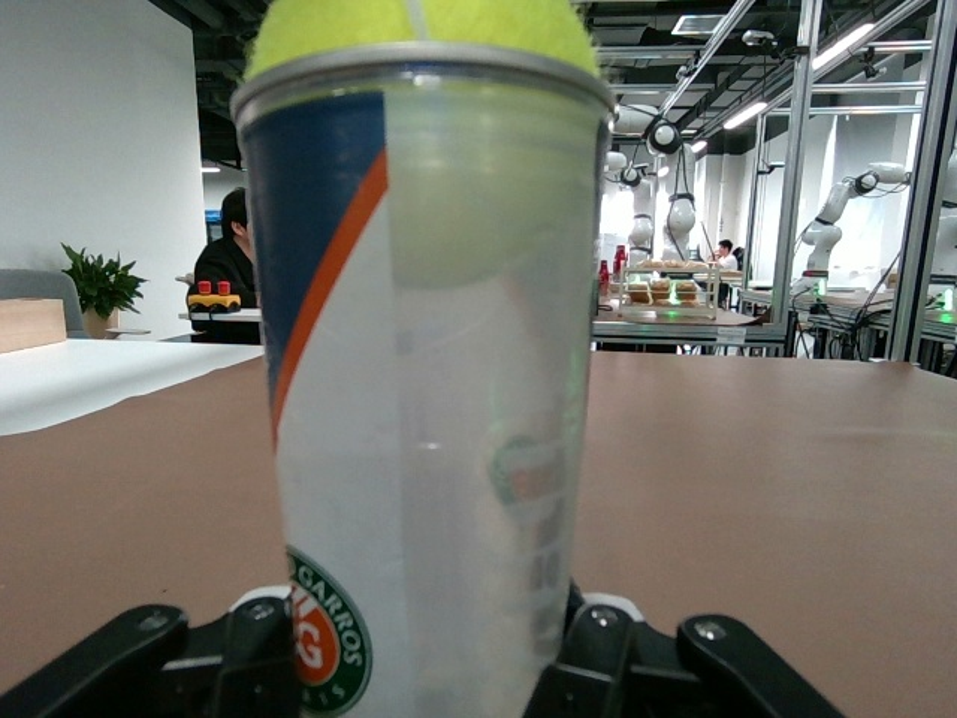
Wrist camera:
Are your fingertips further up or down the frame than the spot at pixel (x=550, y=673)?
Up

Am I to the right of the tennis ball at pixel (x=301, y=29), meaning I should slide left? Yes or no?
Yes

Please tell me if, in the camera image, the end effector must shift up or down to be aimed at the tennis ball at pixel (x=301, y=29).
up

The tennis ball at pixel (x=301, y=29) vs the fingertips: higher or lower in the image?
Higher

